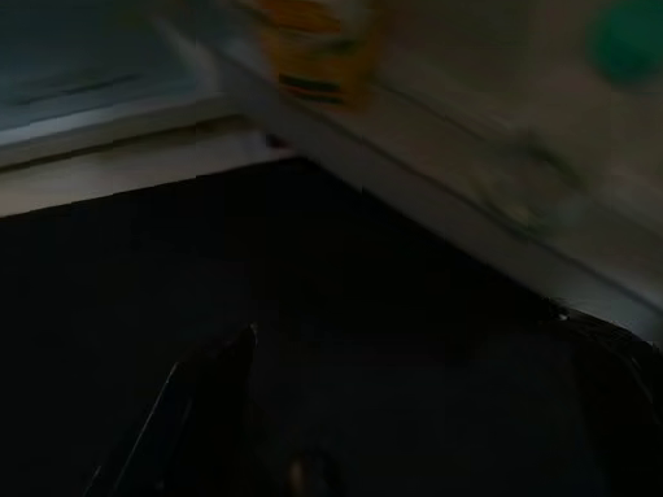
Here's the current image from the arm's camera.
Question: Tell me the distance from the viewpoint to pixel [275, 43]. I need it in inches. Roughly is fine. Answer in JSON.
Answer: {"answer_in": 11}

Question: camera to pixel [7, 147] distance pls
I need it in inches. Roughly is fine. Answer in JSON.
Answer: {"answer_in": 23}

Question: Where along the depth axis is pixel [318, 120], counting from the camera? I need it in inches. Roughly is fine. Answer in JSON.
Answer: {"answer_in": 14}

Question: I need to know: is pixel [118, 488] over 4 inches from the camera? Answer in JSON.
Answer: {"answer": false}

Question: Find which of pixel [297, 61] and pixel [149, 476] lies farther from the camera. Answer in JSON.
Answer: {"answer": "pixel [297, 61]"}

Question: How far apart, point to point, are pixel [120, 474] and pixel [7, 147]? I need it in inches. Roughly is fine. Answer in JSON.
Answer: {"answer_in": 24}

